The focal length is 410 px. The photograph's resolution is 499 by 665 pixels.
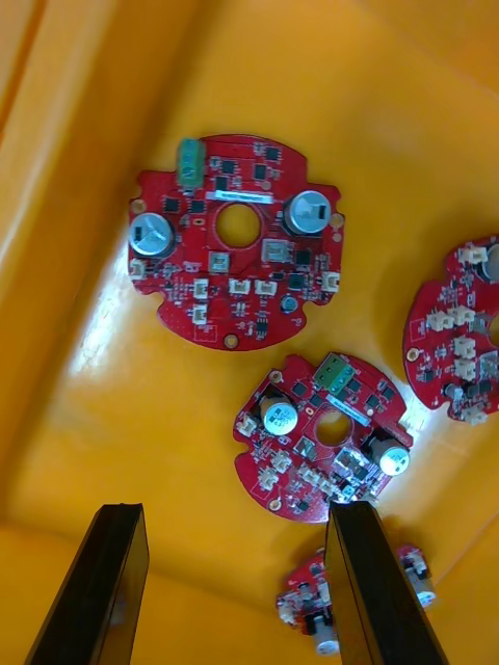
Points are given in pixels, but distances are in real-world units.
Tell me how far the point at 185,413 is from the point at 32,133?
0.141 meters

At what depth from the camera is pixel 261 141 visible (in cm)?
16.8

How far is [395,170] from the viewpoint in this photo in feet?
0.576

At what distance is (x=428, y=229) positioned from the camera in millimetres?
184

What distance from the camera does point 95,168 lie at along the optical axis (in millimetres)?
137

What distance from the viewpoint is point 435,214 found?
0.182 metres

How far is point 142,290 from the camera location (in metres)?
0.175

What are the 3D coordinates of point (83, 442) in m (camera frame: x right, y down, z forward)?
(-0.080, 0.062, 0.210)

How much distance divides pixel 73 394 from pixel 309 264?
129 millimetres

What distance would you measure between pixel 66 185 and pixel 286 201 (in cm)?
8.7

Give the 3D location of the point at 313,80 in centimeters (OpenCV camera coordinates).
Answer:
(3.0, -9.7, 16.3)

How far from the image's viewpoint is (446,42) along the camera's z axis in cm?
15.6

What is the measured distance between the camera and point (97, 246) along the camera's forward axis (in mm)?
174

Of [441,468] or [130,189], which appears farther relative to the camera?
[441,468]

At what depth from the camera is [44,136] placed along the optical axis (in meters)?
0.108

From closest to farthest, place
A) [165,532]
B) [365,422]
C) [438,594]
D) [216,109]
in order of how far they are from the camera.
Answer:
[216,109], [365,422], [165,532], [438,594]

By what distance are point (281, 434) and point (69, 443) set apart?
11.0 centimetres

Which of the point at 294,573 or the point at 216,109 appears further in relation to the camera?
the point at 294,573

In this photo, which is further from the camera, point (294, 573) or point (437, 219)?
point (294, 573)

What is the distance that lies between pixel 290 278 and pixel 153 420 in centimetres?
10.0

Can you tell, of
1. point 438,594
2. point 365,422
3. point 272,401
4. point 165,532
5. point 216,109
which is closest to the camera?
point 216,109

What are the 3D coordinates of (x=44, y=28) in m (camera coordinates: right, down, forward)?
(-0.049, -0.073, 0.100)

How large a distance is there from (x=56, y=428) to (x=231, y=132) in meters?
0.164
